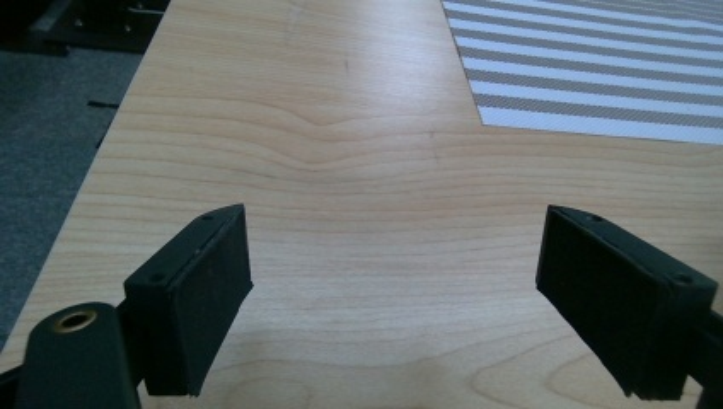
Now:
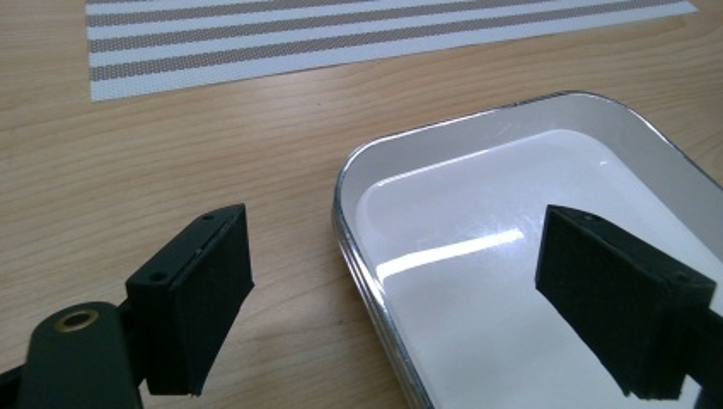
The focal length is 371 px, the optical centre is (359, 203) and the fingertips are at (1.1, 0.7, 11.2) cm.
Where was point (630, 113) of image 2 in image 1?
out of view
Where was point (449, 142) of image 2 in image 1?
out of view
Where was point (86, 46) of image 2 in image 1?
[463, 73]
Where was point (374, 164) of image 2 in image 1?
out of view
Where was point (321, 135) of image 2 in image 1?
[682, 209]
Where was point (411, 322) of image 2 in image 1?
out of view
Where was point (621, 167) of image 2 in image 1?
out of view
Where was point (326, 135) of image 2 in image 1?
[687, 210]
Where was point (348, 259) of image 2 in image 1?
out of view
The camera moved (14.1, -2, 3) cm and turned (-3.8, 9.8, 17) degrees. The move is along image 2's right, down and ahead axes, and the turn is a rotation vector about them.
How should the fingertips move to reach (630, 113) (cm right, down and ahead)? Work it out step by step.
Match in image 1: out of view, so can't triangulate
Estimated depth: about 16.6 cm
Right of the camera: about 12.3 cm
Down from the camera: about -4.1 cm
Offset = (right, down, depth) - fingertips = (12.3, -4.1, 16.6) - (1.1, 0.7, 11.2) = (11.2, -4.8, 5.4) cm
Between the fingers? no
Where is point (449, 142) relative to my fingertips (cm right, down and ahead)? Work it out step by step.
Match in image 1: out of view, so can't triangulate
Estimated depth: about 16.5 cm
Right of the camera = (x - centre x) * depth / focal length = (449 - 359) * 16.5 / 371 = 4.0 cm
Down from the camera = (y - centre y) * depth / focal length = (142 - 203) * 16.5 / 371 = -2.7 cm
Offset = (right, down, depth) - fingertips = (4.0, -2.7, 16.5) - (1.1, 0.7, 11.2) = (2.9, -3.4, 5.3) cm
Between the fingers? no
